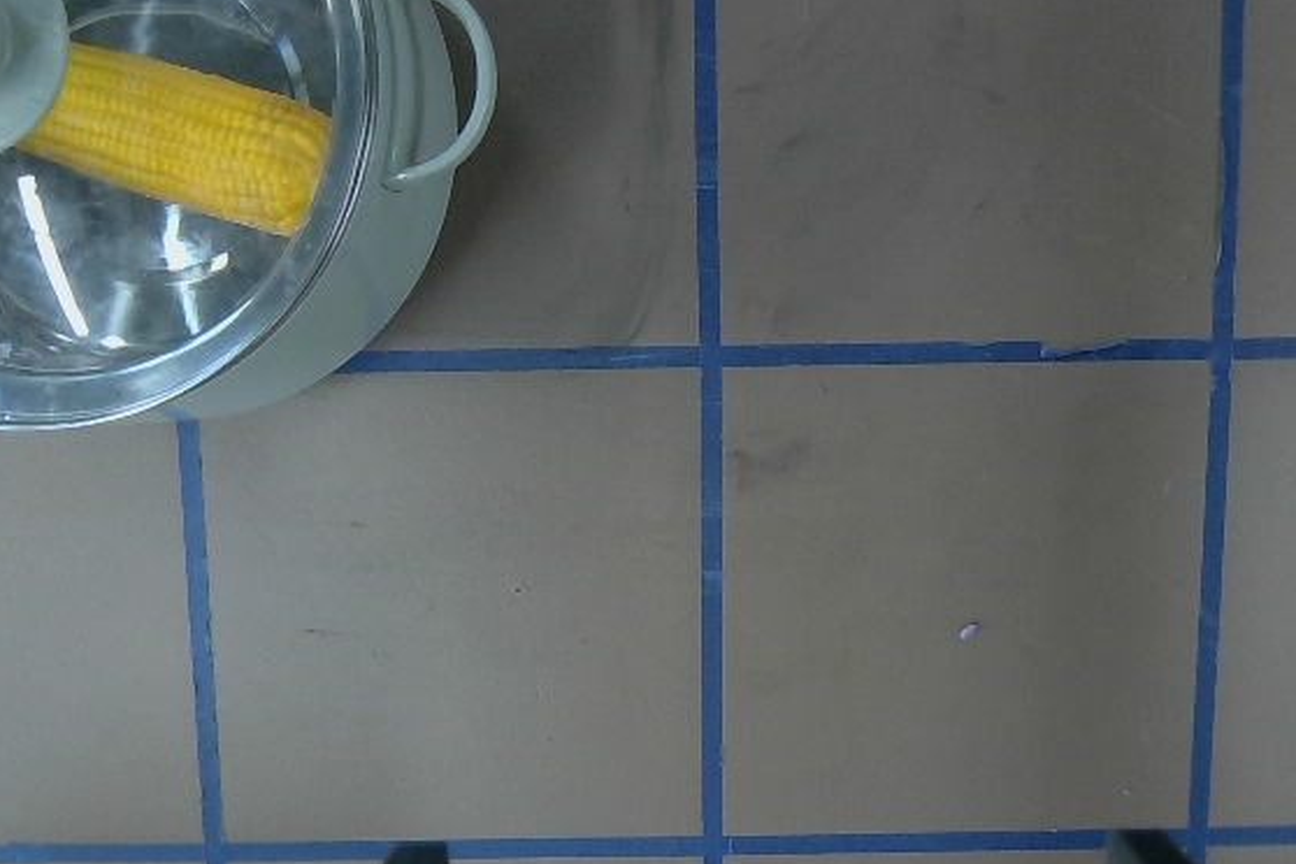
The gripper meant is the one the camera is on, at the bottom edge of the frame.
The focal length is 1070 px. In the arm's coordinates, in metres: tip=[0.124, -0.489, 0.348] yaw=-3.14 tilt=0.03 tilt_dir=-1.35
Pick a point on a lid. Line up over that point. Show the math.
Lid: pixel (98, 298)
Where the gripper would land: (723, 537)
Offset right in the image ≈ -0.260 m
Offset up in the image ≈ 0.112 m
Image right, in the arm's axes = (cos(yaw), sin(yaw)) = (cos(-3.14), sin(-3.14)) = (-1.000, -0.002)
Image up, in the arm's axes = (-sin(yaw), cos(yaw)) = (0.002, -1.000)
Move = offset right × image right + offset up × image up = -0.260 × (-1.000, -0.002) + 0.112 × (0.002, -1.000) = (0.260, -0.111) m
New position = tip + move = (0.124, -0.489) + (0.260, -0.111) = (0.384, -0.600) m
Length of the move = √(0.260² + (-0.111)²) = 0.283 m
Lined up before moving (within 0.02 m)? 0.283 ≥ 0.02, so no
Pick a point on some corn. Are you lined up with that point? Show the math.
Corn: pixel (217, 147)
Where the gripper would land: (723, 537)
Offset right in the image ≈ -0.187 m
Offset up in the image ≈ 0.162 m
Image right, in the arm's axes = (cos(yaw), sin(yaw)) = (cos(-3.14), sin(-3.14)) = (-1.000, -0.002)
Image up, in the arm's axes = (-sin(yaw), cos(yaw)) = (0.002, -1.000)
Move = offset right × image right + offset up × image up = -0.187 × (-1.000, -0.002) + 0.162 × (0.002, -1.000) = (0.187, -0.162) m
New position = tip + move = (0.124, -0.489) + (0.187, -0.162) = (0.311, -0.651) m
Length of the move = √(0.187² + (-0.162)²) = 0.247 m
Lined up (within 0.02 m)? 0.247 ≥ 0.02, so no
